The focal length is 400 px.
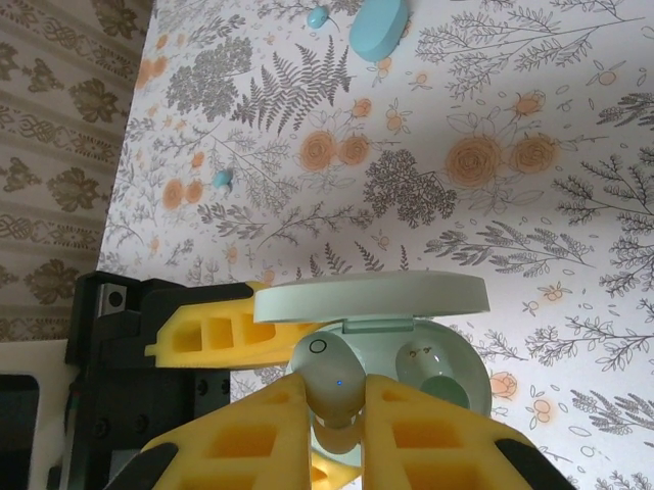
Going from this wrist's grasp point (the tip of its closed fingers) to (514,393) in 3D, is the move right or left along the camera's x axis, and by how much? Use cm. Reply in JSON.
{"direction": "right", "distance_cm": 12.1}

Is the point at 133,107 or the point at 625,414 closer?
the point at 625,414

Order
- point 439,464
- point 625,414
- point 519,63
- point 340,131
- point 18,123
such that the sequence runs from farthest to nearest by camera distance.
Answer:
point 18,123 → point 340,131 → point 519,63 → point 625,414 → point 439,464

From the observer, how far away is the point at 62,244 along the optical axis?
1.958 feet

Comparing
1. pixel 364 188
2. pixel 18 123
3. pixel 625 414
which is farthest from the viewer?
pixel 18 123

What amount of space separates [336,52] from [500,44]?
155 mm

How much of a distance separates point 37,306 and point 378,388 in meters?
0.663

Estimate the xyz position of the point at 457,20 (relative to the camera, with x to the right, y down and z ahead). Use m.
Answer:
(0.105, -0.185, 0.326)

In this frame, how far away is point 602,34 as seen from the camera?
0.267m

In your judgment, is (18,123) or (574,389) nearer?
(574,389)

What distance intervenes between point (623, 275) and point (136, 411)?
0.890ft

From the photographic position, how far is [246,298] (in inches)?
5.22

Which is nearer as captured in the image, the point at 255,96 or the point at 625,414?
the point at 625,414

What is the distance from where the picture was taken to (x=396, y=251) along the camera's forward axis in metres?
0.324

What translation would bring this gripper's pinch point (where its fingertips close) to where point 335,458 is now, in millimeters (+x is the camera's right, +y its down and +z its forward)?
(0, 23, 16)

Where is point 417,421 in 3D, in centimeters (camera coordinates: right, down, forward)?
(1.6, 3.2, 7.1)

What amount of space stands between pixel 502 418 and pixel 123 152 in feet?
1.888

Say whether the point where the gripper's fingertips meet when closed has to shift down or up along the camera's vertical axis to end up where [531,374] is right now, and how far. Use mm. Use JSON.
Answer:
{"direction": "down", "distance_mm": 49}

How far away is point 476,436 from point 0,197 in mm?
665

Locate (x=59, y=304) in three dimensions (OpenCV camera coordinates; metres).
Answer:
(-0.412, 0.091, 0.601)

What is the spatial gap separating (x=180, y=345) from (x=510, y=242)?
0.763 feet

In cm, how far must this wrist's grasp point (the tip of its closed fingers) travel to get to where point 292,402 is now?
1.9

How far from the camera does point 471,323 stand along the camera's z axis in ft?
0.933

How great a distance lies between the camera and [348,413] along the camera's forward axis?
0.283 ft

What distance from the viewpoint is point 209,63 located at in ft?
1.628

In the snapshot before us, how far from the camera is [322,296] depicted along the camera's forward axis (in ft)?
0.285

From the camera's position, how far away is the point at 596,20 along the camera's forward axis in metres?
0.270
